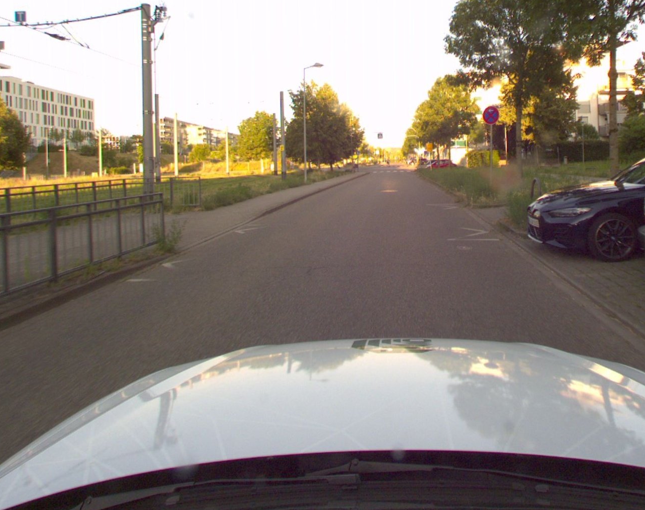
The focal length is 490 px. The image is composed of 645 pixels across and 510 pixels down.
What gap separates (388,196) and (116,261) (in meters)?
12.6

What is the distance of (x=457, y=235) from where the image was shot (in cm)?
925

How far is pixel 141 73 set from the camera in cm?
1489

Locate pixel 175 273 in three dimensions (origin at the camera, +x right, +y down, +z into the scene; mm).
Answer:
(-2041, 212, 7486)

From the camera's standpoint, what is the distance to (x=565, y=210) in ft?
21.6

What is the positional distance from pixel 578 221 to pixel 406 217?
240 inches

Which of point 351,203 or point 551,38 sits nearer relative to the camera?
point 551,38

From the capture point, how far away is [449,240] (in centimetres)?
876

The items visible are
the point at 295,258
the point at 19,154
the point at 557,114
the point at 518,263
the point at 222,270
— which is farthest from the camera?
the point at 19,154

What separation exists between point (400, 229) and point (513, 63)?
10968 millimetres

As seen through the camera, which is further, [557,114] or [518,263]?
[557,114]

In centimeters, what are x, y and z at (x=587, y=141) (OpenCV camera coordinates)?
(2944, -1192, 4966)

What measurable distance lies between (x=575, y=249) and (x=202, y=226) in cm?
864

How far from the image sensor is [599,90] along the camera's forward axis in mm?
55568

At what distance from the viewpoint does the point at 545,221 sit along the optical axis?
681 centimetres

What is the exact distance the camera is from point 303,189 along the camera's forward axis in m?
25.2

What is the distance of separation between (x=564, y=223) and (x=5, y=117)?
6622 cm

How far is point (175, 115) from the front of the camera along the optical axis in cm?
4592

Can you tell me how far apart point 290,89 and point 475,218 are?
35.3m

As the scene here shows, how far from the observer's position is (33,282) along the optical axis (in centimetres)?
633

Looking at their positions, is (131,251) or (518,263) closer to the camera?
(518,263)

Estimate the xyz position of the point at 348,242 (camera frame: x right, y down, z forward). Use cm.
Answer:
(51, -24, 899)

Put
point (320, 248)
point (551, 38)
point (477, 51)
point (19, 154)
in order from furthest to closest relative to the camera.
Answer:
point (19, 154)
point (477, 51)
point (551, 38)
point (320, 248)
